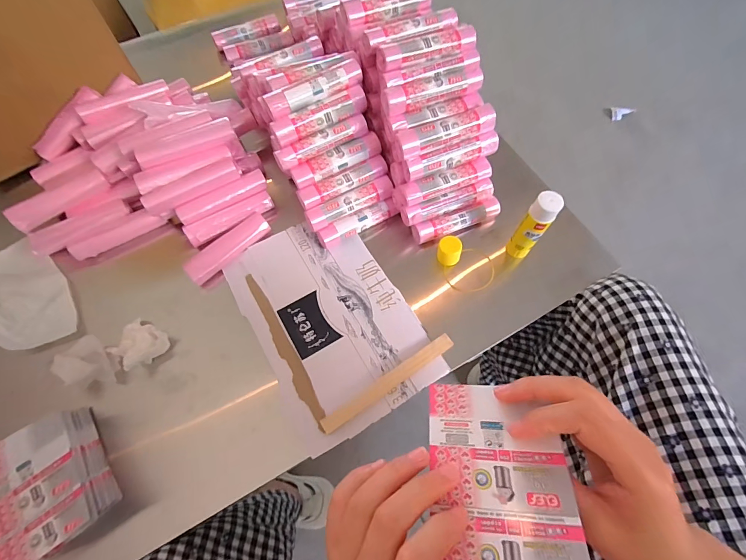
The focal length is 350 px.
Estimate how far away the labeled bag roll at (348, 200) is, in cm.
45.7
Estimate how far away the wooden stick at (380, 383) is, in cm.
39.9
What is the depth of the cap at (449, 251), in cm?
45.6
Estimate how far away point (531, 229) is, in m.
0.410
